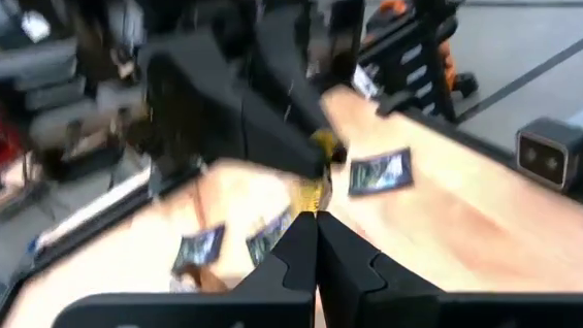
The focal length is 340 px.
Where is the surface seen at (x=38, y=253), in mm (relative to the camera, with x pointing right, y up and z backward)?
(-517, -182, -662)

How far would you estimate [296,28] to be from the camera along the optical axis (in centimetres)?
16.5

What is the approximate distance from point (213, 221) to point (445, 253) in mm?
325

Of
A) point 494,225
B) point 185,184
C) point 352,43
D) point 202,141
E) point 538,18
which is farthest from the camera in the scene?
point 538,18

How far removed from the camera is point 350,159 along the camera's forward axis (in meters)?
0.46

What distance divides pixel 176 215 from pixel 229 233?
0.502 ft

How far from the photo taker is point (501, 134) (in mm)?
1529

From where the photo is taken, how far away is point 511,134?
1505mm

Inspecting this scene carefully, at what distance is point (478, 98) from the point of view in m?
1.82

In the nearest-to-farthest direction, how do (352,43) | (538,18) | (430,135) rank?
(352,43)
(430,135)
(538,18)

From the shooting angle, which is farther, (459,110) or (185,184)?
(459,110)

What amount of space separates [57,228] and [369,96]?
2.358 ft

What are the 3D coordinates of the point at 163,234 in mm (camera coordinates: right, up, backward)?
(-205, -113, -528)

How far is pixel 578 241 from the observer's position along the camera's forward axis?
0.818ft

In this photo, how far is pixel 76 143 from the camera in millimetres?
150

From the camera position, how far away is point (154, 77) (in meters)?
0.14

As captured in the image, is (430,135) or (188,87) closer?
(188,87)

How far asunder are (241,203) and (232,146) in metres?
0.36

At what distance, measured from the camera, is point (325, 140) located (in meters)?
0.13

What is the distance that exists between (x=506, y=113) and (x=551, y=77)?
1.042 ft

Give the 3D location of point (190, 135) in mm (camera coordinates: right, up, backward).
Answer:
(-47, 13, -154)

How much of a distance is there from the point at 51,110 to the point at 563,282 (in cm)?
32.3

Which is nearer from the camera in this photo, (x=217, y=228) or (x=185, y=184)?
(x=217, y=228)
